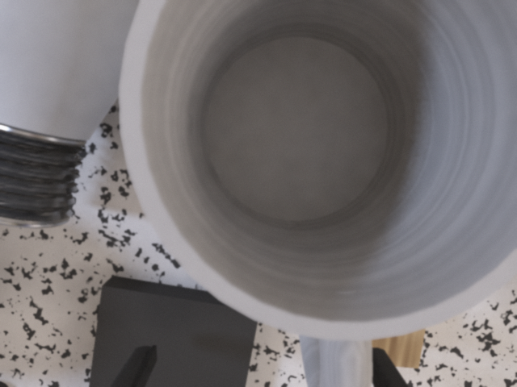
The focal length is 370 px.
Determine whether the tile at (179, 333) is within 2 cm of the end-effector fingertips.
nope

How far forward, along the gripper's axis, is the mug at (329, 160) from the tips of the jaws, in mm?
21 mm

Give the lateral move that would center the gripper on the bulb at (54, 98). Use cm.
5.0 cm to the left

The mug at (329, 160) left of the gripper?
nope

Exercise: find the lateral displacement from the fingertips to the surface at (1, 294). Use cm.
9.5 cm to the left

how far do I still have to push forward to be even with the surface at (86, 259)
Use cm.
2.2 cm

